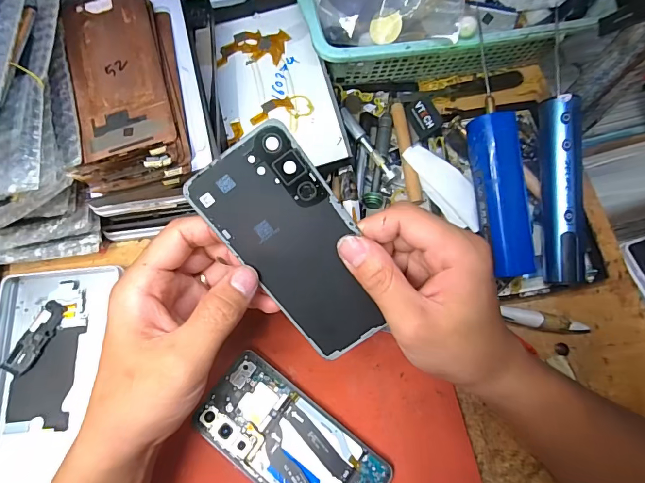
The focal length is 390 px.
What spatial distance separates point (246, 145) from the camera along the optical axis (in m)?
0.21

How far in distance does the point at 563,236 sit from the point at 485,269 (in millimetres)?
145

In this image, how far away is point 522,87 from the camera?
1.299ft

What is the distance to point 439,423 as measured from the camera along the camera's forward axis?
30.3 cm

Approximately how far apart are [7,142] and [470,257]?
11.41 inches

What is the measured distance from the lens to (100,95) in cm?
29.1

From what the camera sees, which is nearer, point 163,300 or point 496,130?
point 163,300

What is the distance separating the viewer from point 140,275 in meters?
0.21

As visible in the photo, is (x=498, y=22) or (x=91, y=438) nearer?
(x=91, y=438)

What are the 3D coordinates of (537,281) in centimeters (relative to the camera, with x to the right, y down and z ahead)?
(18.6, 3.5, 33.8)

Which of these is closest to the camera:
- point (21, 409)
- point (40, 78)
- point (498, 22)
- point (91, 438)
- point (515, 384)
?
point (91, 438)

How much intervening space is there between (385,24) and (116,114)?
235 mm

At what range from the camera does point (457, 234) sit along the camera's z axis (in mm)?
216

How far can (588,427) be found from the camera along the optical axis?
0.752ft

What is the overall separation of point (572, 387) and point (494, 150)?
0.584ft

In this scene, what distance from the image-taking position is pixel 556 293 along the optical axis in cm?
33.5

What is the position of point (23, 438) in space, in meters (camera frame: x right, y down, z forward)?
(-0.236, 0.156, 0.303)

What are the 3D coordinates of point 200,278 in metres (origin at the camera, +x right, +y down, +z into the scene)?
(-0.081, 0.024, 0.255)

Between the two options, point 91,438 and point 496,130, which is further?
point 496,130

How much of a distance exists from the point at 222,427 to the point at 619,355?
1.064ft

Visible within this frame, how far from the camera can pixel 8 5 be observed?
9.80 inches

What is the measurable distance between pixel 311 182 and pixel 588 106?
0.25 m

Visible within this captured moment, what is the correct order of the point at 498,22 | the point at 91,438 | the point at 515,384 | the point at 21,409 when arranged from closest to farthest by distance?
the point at 91,438
the point at 515,384
the point at 21,409
the point at 498,22
